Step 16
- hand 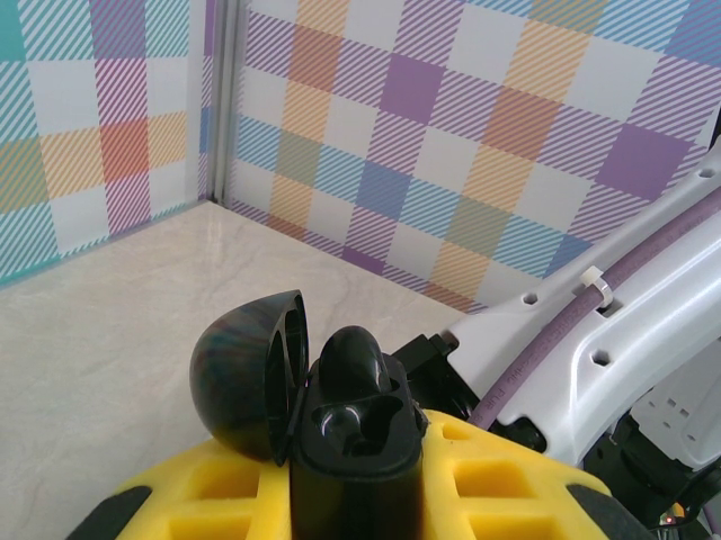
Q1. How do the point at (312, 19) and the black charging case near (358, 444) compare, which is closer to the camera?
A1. black charging case near (358, 444)

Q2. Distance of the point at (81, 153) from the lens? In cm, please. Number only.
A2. 61.5

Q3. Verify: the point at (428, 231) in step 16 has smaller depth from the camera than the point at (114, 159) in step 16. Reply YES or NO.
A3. NO

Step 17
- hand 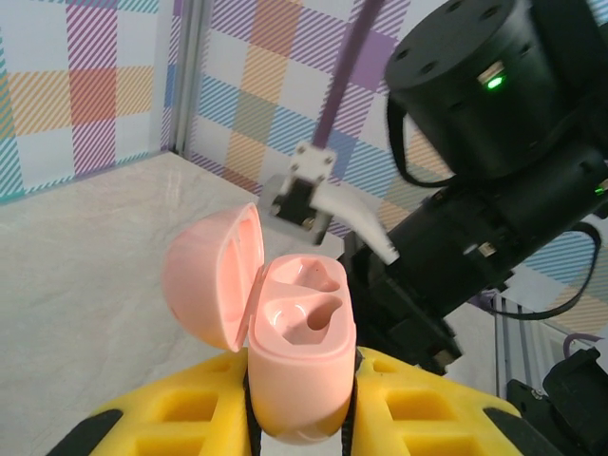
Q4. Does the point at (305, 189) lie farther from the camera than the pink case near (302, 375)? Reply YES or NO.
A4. YES

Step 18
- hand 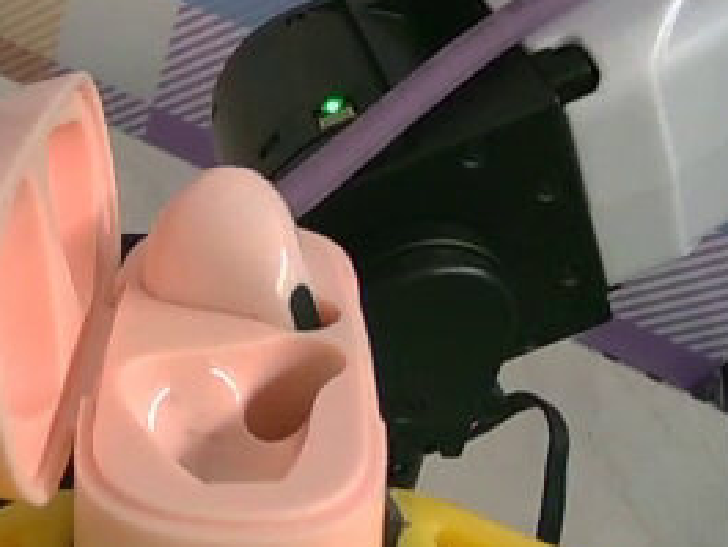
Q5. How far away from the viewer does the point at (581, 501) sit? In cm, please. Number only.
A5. 59.6

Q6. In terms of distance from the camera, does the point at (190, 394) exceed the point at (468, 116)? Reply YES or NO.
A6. NO

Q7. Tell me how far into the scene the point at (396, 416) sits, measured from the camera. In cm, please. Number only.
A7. 20.7

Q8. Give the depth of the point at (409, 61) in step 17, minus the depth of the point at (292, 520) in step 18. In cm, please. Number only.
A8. 8.9

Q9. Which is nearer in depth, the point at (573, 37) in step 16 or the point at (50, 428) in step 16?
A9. point at (50, 428) in step 16

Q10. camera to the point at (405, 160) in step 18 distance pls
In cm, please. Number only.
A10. 18.8

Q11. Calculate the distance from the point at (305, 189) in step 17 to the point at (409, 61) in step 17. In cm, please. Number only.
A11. 7.3

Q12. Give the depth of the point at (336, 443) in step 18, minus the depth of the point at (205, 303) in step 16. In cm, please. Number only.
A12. -54.1

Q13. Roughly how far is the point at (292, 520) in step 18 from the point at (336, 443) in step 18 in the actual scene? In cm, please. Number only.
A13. 0.7

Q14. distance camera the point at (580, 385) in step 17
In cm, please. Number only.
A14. 35.7

